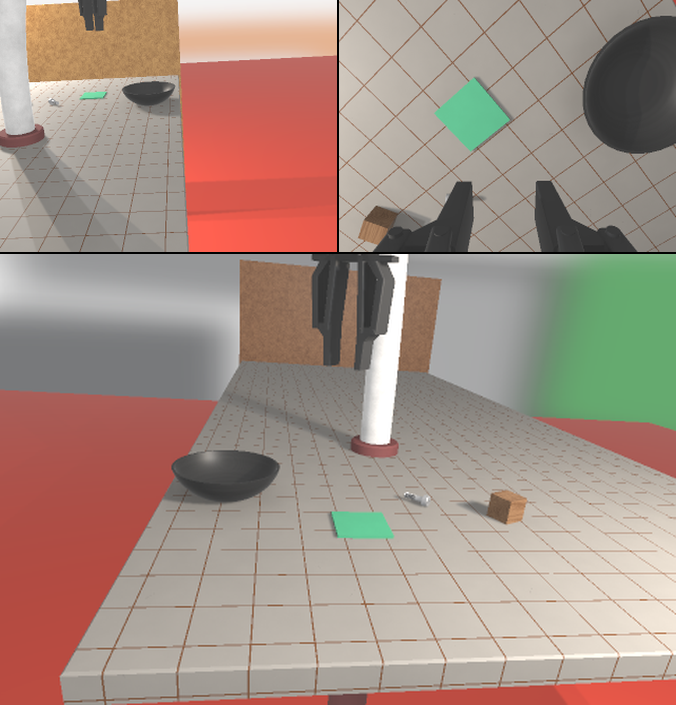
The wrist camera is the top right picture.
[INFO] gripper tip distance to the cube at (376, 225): 26.3 cm
